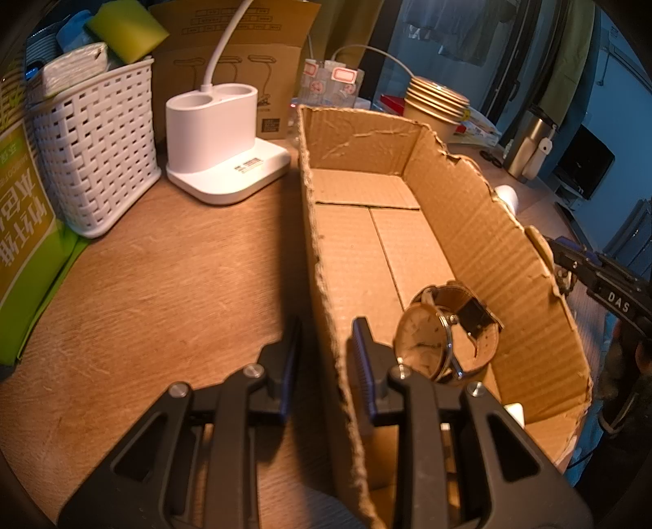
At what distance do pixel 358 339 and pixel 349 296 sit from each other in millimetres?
50

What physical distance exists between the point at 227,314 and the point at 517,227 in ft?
0.584

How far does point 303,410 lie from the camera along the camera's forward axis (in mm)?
105

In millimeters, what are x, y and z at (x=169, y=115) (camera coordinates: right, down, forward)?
(-119, -113, 141)

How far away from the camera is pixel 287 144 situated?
261mm

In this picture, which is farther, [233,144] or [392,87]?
[392,87]

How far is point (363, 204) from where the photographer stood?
0.671ft

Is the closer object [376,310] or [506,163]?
[376,310]

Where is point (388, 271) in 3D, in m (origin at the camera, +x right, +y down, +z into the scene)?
(0.044, 0.006, 0.165)

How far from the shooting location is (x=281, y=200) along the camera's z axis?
19.2 centimetres

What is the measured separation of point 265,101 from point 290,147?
6.2 centimetres

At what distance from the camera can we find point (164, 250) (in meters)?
0.143

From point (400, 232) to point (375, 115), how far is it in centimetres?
10.9

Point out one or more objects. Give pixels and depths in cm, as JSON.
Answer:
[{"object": "cardboard box", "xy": [469, 212], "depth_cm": 15.8}]

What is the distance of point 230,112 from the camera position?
168 millimetres

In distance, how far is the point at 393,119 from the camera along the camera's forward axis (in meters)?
0.196

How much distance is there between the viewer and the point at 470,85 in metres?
1.314

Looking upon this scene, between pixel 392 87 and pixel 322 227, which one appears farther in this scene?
pixel 392 87
